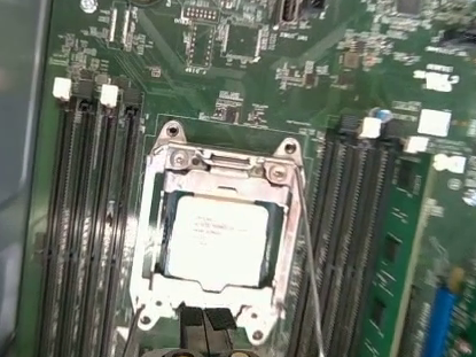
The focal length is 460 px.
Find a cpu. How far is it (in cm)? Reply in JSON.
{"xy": [223, 240], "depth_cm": 21.5}
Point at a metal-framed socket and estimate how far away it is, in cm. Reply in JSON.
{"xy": [163, 172], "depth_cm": 21.7}
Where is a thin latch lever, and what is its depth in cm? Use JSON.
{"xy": [309, 251], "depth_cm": 22.1}
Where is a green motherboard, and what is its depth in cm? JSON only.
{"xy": [236, 44], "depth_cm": 21.3}
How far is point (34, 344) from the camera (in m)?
0.227
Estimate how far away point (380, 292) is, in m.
0.211
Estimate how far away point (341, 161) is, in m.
0.217
